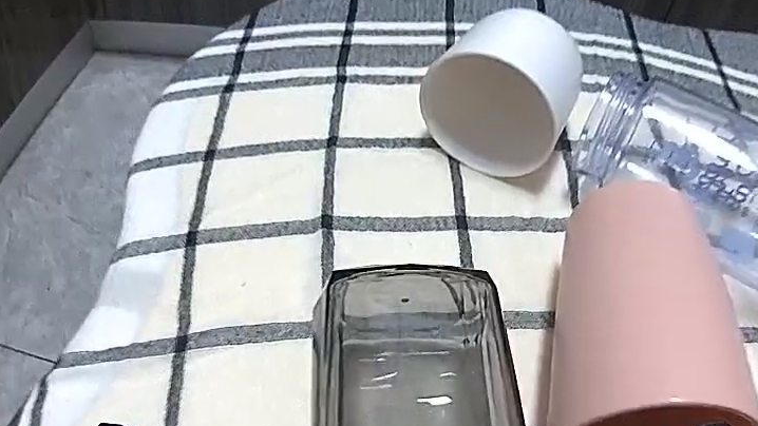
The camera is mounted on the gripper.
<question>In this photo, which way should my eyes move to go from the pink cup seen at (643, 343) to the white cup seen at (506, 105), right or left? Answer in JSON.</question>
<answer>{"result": "left"}</answer>
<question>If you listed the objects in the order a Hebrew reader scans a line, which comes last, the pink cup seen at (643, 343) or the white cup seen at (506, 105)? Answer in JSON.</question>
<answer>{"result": "the white cup"}</answer>
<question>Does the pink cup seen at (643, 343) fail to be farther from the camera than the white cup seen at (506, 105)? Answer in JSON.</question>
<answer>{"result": "yes"}</answer>
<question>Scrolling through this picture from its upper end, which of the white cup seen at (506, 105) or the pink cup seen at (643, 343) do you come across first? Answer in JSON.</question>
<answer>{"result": "the white cup"}</answer>
